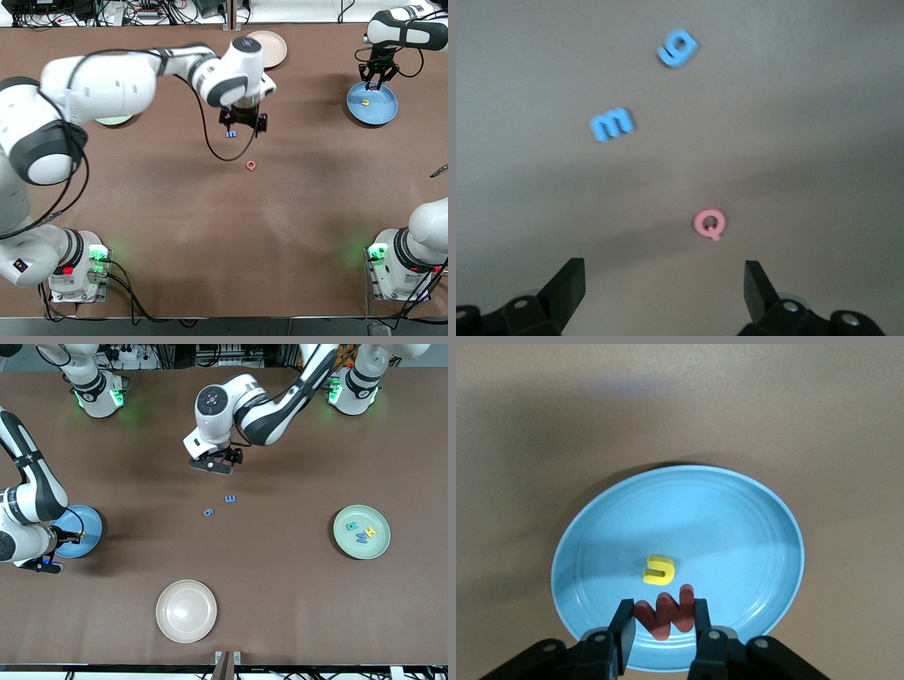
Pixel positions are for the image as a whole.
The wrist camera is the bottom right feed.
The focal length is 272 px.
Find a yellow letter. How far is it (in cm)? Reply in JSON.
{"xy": [660, 569], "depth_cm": 21.9}
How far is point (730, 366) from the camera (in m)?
0.17
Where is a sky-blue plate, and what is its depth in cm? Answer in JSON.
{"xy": [736, 525], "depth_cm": 21.7}
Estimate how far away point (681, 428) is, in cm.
18.5
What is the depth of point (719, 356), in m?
0.17
